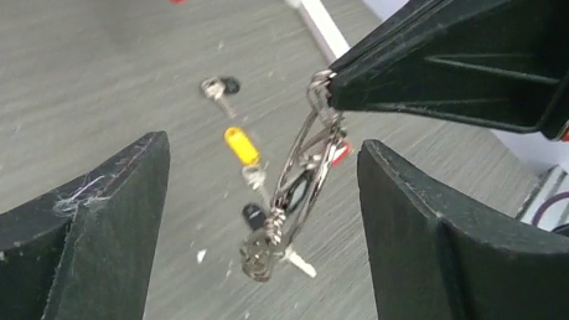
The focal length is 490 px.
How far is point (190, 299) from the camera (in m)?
0.399
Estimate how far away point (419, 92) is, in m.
0.179
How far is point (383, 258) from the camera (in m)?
0.116
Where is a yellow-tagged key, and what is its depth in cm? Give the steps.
Position in the image: (237, 138)
Opposite edges: (228, 128), (255, 164)
Size in the image = sqrt((255 - 228)^2 + (164 - 128)^2) = 45 px
Physical size ≈ 4.9 cm
Depth = focal length * physical size / size in the image = 490 * 4.9 / 45 = 53.4 cm
